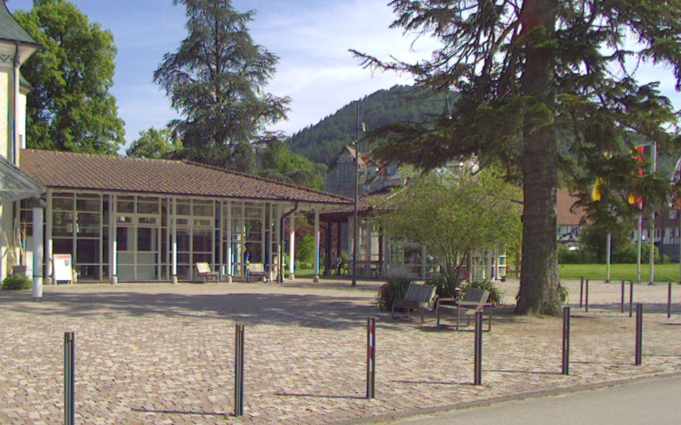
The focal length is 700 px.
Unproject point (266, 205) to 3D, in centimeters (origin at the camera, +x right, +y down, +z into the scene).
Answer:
(-321, -28, 2983)

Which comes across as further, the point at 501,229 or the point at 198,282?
the point at 501,229

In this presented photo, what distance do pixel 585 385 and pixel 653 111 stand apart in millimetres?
7358

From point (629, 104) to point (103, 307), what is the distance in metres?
12.0

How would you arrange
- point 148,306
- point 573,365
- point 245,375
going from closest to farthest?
point 245,375
point 573,365
point 148,306

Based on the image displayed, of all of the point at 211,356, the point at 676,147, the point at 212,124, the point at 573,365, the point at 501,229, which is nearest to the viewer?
the point at 211,356

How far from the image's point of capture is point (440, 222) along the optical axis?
1080 inches

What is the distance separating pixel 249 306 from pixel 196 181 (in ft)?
38.3

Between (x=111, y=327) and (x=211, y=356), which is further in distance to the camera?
(x=111, y=327)

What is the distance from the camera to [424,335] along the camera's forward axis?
40.7 ft

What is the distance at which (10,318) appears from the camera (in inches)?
470

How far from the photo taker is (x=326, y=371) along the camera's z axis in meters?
8.85

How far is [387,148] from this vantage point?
17601 mm

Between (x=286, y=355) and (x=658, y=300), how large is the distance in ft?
52.0

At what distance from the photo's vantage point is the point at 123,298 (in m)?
16.5

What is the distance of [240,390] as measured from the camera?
7674 mm

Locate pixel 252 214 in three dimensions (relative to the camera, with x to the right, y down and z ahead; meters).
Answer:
(-3.88, 0.08, 30.63)

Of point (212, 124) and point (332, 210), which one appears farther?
point (212, 124)

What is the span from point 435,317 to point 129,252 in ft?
48.4

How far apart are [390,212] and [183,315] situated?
17952 millimetres

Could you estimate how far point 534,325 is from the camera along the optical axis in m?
14.8

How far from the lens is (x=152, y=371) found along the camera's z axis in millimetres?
8229

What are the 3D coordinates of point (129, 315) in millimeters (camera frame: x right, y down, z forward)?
(-4145, 1956, 13176)
